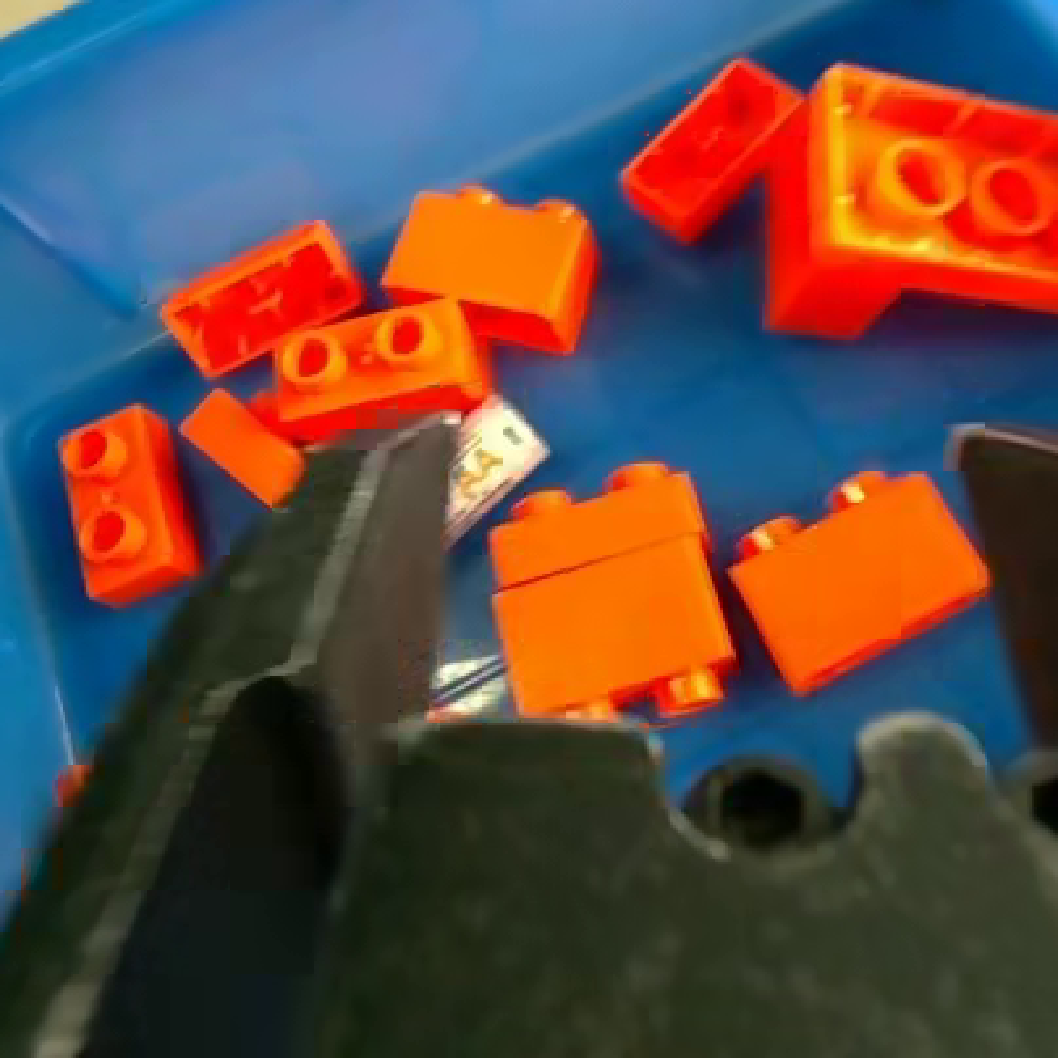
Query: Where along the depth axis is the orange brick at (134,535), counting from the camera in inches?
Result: 7
